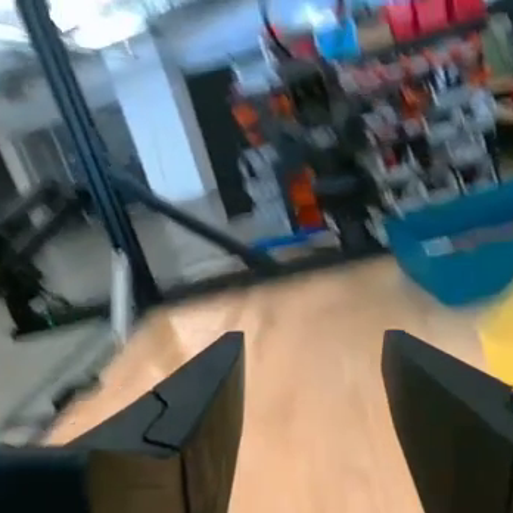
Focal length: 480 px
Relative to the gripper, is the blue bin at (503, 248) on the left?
No.
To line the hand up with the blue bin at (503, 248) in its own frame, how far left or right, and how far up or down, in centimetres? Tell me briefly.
Move the gripper 23.0 centimeters right and 9.5 centimeters down.
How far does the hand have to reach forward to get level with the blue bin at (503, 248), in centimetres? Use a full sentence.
To be level with the blue bin at (503, 248), the gripper must still advance 36.5 centimeters.
